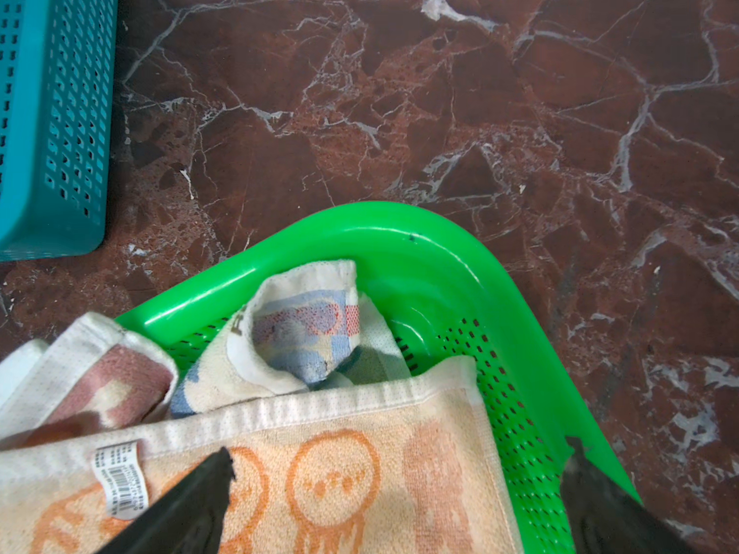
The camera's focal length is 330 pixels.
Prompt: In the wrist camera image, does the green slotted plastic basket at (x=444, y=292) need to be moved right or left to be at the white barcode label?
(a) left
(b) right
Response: a

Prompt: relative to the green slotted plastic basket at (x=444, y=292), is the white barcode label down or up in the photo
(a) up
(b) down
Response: b

